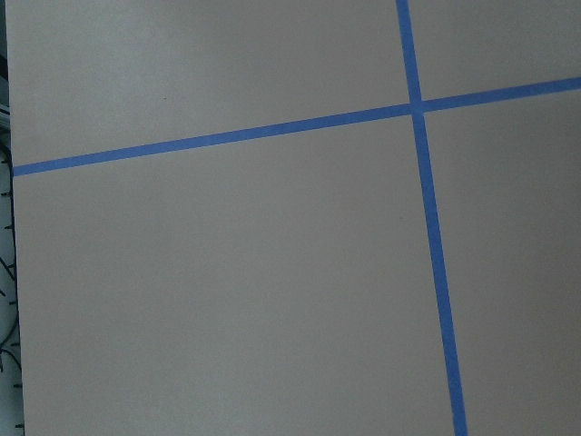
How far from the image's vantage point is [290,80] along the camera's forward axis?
38.2 cm

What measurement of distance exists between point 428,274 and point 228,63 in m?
0.262

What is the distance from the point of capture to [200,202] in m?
0.388

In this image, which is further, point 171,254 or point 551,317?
point 171,254

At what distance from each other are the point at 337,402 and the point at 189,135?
0.271m

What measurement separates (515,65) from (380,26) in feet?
0.386

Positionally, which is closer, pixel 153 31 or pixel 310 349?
pixel 310 349

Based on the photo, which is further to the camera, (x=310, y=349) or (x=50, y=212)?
(x=50, y=212)

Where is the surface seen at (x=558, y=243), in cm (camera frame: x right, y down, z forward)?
(21.4, 1.9, 33.7)

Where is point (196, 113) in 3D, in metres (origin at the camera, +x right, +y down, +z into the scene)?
(-0.088, -0.100, 0.395)

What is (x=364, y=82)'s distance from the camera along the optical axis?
37.1cm

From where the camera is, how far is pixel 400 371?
0.349 meters

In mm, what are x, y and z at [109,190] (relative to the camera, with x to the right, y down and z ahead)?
(-173, -29, 403)

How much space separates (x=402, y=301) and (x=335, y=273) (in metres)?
0.060

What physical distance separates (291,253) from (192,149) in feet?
0.441

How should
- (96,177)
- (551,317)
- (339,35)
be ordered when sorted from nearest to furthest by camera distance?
(551,317) < (339,35) < (96,177)

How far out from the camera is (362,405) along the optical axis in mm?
352

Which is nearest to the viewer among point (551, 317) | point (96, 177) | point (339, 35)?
point (551, 317)

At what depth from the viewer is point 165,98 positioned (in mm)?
401

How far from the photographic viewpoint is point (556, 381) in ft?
1.082

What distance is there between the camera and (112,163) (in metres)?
0.405

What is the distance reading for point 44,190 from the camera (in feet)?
1.359

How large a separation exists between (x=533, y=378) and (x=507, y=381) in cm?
2.0
